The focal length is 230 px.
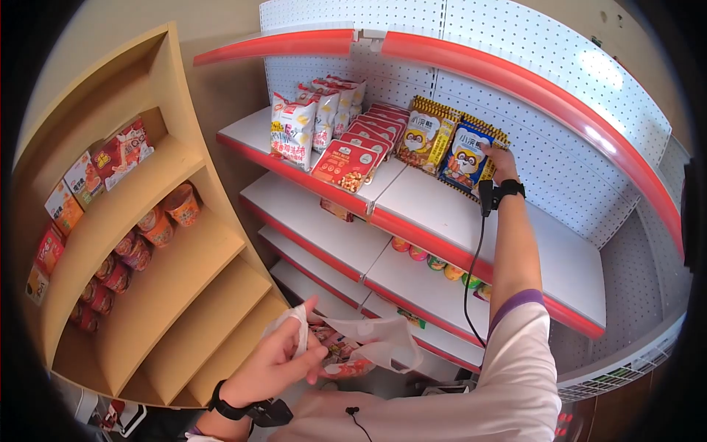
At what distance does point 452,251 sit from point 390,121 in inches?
15.02

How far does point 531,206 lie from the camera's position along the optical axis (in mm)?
508

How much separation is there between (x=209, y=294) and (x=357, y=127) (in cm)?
82.5

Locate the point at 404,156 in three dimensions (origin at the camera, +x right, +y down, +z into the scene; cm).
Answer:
(12.9, -15.5, 55.7)

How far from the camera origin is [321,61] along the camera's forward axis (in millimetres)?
597

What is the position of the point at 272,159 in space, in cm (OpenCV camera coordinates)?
(-22.6, -15.6, 57.7)

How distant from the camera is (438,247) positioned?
1.356 feet

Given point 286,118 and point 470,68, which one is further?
point 286,118

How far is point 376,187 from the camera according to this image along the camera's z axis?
498mm

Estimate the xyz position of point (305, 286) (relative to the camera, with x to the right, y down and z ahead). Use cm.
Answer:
(-29.3, 41.9, 129.0)

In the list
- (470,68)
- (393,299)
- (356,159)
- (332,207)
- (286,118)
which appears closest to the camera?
(470,68)

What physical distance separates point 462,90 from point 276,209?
2.571 ft

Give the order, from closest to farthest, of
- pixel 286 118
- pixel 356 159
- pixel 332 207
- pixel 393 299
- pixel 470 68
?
pixel 470 68 < pixel 286 118 < pixel 356 159 < pixel 393 299 < pixel 332 207

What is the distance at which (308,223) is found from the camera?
0.851m

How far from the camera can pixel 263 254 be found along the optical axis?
1309 mm

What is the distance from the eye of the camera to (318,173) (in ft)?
1.702

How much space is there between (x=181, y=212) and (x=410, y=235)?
711 mm

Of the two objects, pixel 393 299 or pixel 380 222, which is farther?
pixel 393 299

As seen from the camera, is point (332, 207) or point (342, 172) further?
point (332, 207)

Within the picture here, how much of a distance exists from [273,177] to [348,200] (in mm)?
576

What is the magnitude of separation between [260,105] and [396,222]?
81.9cm

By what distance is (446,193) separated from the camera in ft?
1.639

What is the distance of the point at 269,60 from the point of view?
2.280 ft
